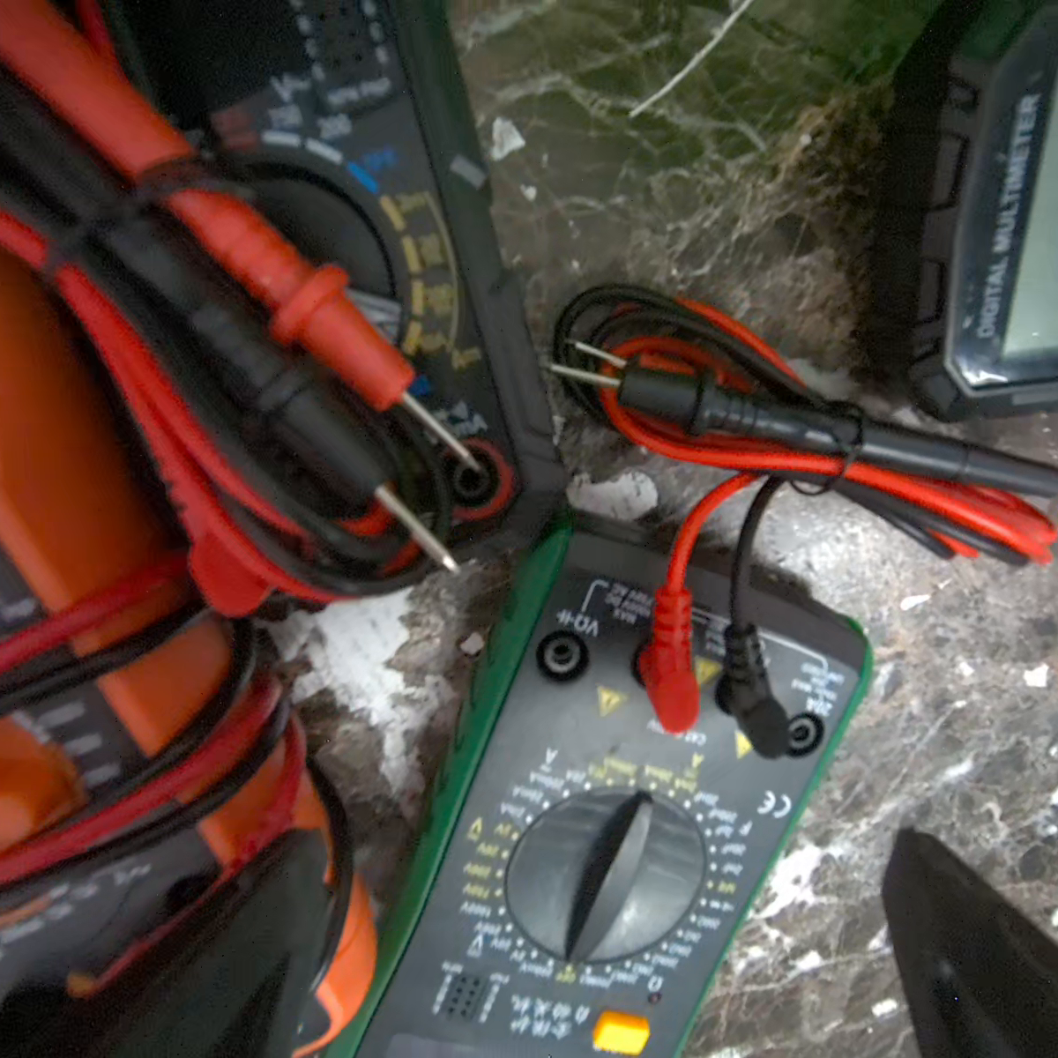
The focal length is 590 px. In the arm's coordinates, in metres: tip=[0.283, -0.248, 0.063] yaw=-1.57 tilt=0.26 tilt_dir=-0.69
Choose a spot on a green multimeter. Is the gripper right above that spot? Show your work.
Green multimeter: at (602, 825)
Going straight down, the gripper lands at: (582, 756)
Gap right in the image: about 0.004 m
Gap up in the image: about -0.016 m
Image right, in the arm's axes = (cos(yaw), sin(yaw)) = (cos(-1.57), sin(-1.57)) = (0.001, -1.000)
Image up, in the arm's axes = (-sin(yaw), cos(yaw)) = (1.000, 0.001)
Move = gap right * image right + gap up * image up = 0.004 * (0.001, -1.000) + (-0.016) * (1.000, 0.001) = (-0.016, -0.004) m
New position = tip + move = (0.283, -0.248) + (-0.016, -0.004) = (0.267, -0.252) m
Length of the move = sqrt((-0.016)^2 + (-0.004)^2) = 0.016 m
Lined up (within 0.02 m)? 0.016 < 0.02, so yes
